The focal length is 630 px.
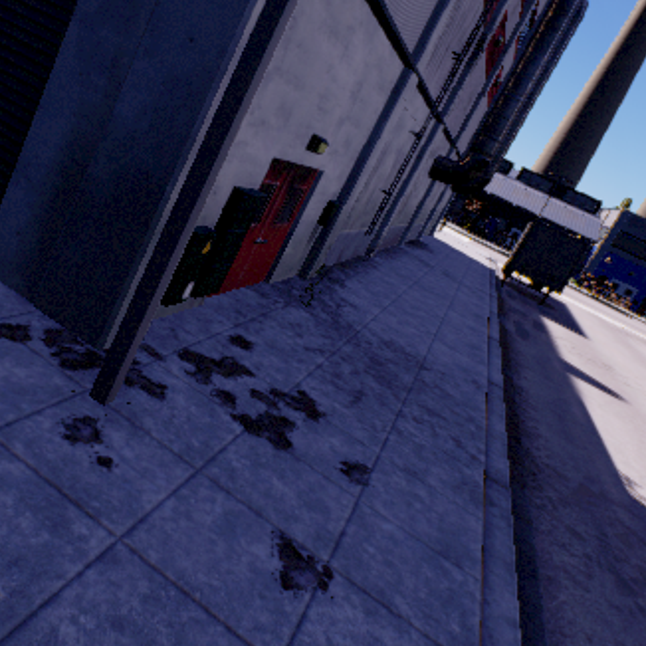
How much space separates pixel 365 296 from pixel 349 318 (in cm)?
278

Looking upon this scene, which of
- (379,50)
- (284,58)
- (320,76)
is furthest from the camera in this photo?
(379,50)

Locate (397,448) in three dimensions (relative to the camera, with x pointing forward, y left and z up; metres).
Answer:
(8.13, -0.82, -1.46)

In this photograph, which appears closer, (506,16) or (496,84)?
(506,16)

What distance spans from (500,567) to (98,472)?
4041 millimetres

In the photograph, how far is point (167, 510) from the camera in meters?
4.81

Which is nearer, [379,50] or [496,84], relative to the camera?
[379,50]

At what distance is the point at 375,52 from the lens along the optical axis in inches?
412

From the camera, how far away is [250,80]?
15.6ft

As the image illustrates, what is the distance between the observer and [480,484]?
8.46 meters

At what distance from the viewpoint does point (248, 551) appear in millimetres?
4910

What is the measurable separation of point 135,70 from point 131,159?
88 cm

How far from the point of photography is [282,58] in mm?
7145

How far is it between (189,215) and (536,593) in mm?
5168

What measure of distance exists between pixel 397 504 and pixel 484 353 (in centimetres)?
972

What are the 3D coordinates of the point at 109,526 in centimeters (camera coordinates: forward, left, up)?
(433, 147, -137)

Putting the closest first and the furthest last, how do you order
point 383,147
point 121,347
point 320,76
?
point 121,347, point 320,76, point 383,147

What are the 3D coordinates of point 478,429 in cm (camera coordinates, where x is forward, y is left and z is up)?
(1045, -226, -154)

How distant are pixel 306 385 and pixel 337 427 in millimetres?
877

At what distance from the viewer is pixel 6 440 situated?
14.7 ft

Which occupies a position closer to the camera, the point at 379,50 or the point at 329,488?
the point at 329,488

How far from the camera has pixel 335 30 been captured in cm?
824

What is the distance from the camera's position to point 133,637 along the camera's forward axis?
146 inches
